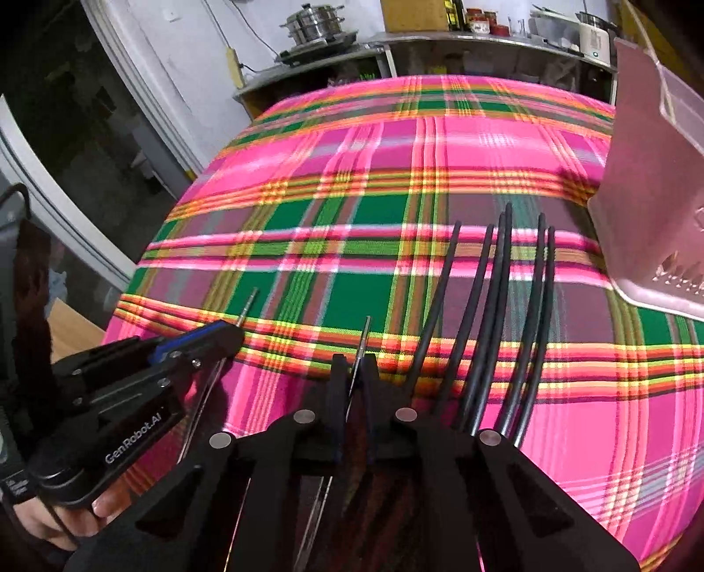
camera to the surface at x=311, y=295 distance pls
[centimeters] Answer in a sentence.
Along the camera's viewing axis, the surface at x=311, y=295 is 17 cm out.
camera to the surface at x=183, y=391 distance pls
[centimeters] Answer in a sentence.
Along the camera's viewing axis, the surface at x=183, y=391 is 10 cm out.
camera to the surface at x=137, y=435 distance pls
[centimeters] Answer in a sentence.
Along the camera's viewing axis, the surface at x=137, y=435 is 7 cm out.
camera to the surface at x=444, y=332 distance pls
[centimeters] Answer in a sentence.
Along the camera's viewing axis, the surface at x=444, y=332 is 13 cm out.
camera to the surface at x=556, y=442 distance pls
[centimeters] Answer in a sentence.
Along the camera's viewing axis, the surface at x=556, y=442 is 8 cm out.
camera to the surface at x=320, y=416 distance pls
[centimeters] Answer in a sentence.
Along the camera's viewing axis, the surface at x=320, y=416 is 8 cm out.
